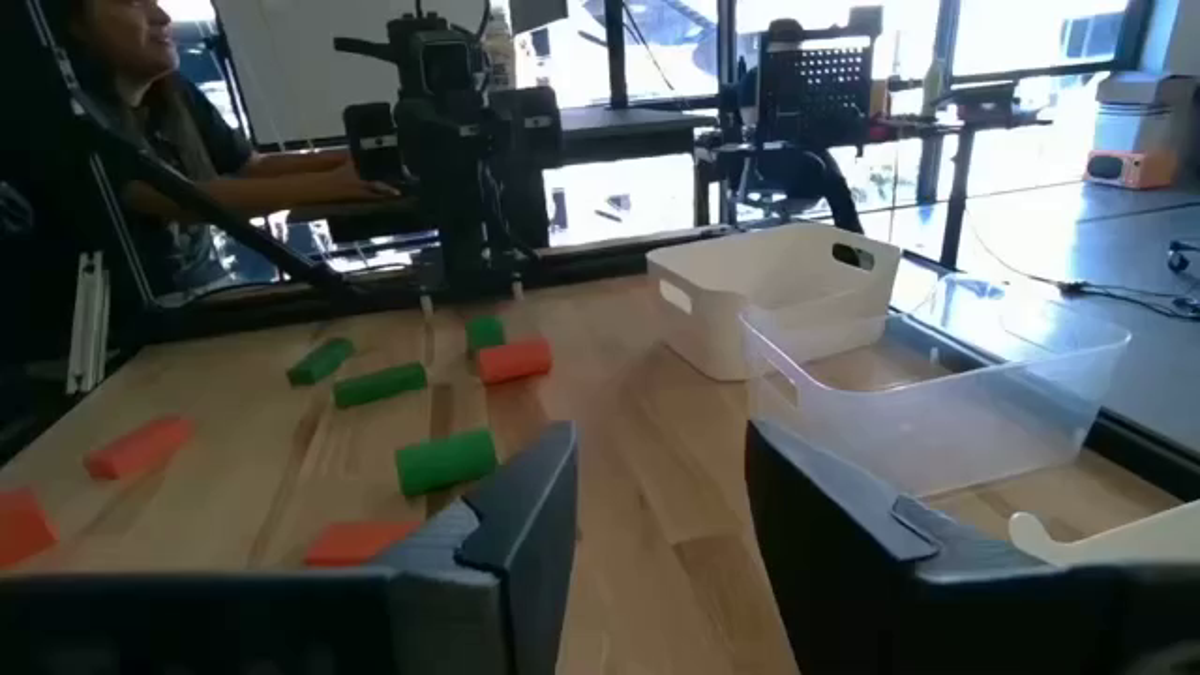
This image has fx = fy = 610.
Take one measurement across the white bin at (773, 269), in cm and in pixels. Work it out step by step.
True size ≈ 20.5 cm
Edge pixels: (662, 321), (892, 278)
Size in the image = √((892 − 662)² + (321 − 278)²) = 234 px
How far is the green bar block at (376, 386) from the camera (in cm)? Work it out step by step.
True size ≈ 7.5 cm
Edge pixels: (334, 397), (424, 374)
Size in the image = √((424 − 334)² + (397 − 374)²) = 93 px
Distance = focal length × true size ÷ size in the image = 610 × 7.5 ÷ 93 = 49.2 cm
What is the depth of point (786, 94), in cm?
231.8
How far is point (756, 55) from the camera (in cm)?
227.6
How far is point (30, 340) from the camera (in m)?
0.654
